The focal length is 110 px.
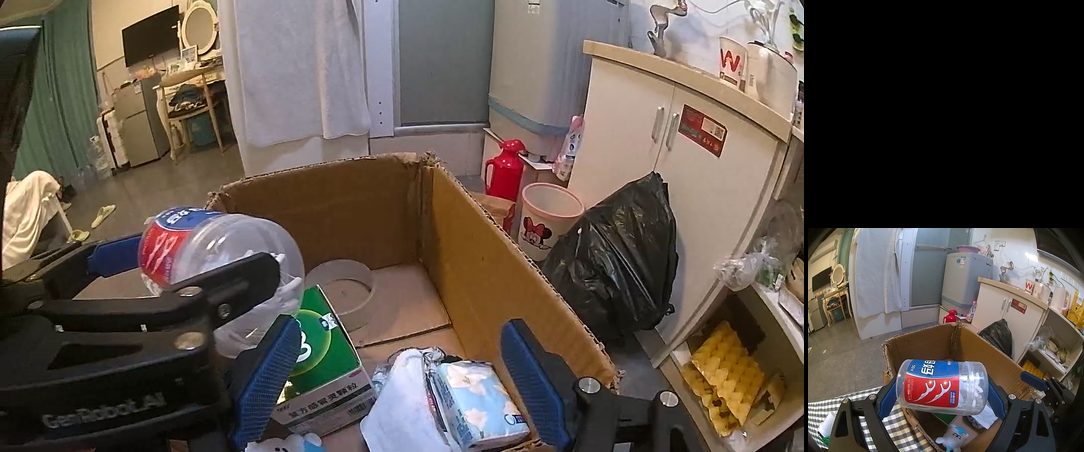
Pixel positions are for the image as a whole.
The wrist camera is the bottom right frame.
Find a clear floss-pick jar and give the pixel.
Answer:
(940,386)

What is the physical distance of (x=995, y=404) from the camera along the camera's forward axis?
7.3 centimetres

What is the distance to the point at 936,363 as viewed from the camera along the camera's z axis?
4.10 inches

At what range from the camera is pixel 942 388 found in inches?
3.45

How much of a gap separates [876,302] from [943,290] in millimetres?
885

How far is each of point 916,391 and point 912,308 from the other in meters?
1.421

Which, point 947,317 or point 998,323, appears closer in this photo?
point 998,323

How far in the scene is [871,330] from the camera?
1.145 meters

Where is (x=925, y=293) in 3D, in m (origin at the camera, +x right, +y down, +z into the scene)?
(-0.218, -0.723, 1.317)

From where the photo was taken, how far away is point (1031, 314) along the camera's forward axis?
0.586 m

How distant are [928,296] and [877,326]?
0.794 metres

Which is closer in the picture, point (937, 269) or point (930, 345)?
point (930, 345)

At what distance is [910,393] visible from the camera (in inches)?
3.44

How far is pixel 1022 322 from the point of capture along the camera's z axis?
0.672 m

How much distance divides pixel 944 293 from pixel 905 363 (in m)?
1.428

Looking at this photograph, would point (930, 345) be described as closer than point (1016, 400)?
No

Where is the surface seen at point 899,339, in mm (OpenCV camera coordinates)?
(-96, -16, 227)

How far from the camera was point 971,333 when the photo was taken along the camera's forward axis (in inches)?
11.24
